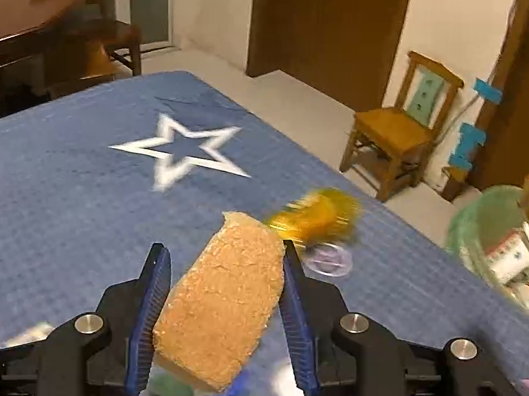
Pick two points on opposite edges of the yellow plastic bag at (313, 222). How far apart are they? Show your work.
Actual span ≈ 5.0 cm
Edge pixels: (310, 192), (316, 244)
Span in the image = √((316 − 310)² + (244 − 192)²) = 52 px
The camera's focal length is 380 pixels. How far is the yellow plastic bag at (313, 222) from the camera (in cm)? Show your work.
Distance from the camera = focal length × actual span / span in the image = 380 × 5.0 / 52 = 36.5 cm
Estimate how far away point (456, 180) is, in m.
1.347
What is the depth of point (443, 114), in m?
1.256
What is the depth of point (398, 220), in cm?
38.7
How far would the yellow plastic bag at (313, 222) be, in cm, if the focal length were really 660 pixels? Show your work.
Distance from the camera = focal length × actual span / span in the image = 660 × 5.0 / 52 = 63.5 cm
